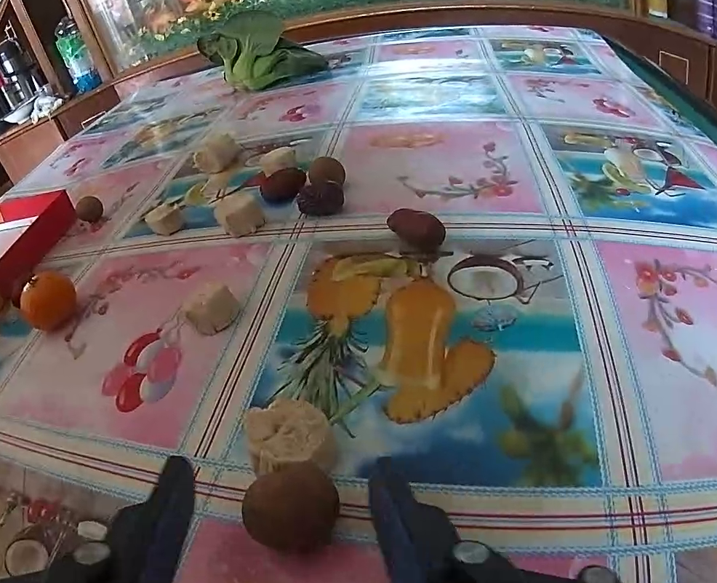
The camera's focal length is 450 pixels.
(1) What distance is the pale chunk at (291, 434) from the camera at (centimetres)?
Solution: 12.8 centimeters
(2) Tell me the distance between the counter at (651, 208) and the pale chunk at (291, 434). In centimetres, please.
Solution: 23.2 centimeters
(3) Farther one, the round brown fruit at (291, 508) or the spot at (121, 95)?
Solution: The spot at (121, 95)
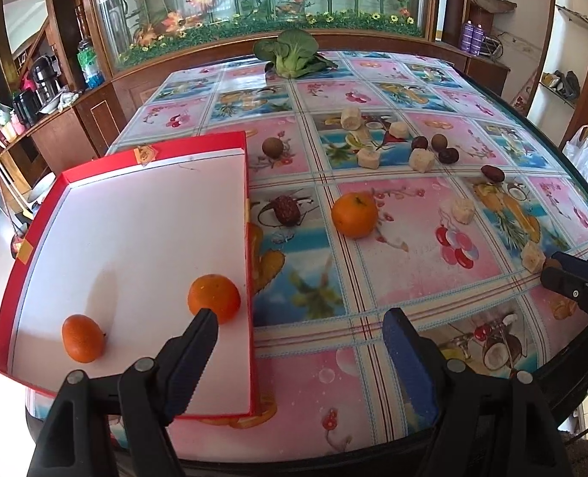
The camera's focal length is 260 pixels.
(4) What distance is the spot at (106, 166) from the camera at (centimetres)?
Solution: 25.5 centimeters
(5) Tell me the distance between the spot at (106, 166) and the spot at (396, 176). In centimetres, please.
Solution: 33.8 centimeters
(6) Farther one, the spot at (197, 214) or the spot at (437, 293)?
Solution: The spot at (197, 214)
